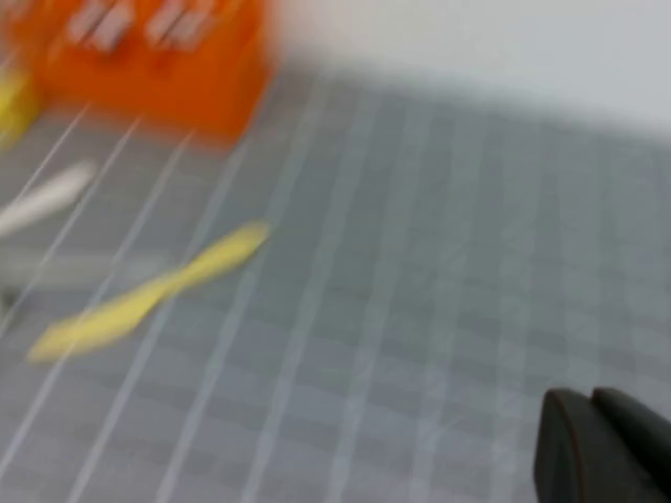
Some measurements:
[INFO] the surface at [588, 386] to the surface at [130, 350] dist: 0.329 meters.
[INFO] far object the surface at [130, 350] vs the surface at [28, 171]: The surface at [28, 171].
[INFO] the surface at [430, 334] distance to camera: 0.478 meters.
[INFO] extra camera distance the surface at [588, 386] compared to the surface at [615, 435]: 0.365 meters.
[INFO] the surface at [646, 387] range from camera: 0.464 meters.
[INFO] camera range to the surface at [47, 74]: 0.573 meters.
